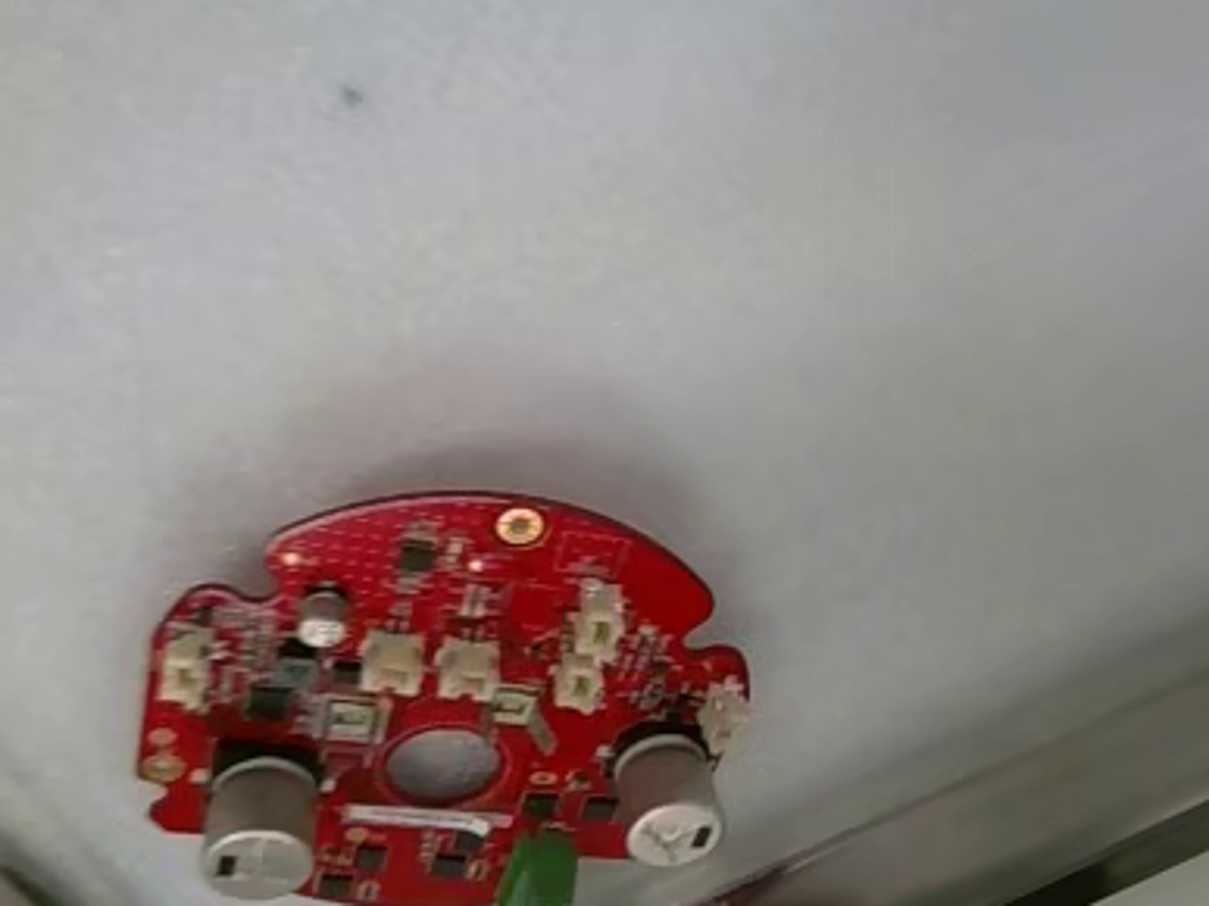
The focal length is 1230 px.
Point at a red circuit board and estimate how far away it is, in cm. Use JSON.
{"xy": [517, 595], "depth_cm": 17.8}
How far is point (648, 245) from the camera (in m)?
0.174
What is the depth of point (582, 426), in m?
0.184
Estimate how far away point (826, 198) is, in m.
0.176
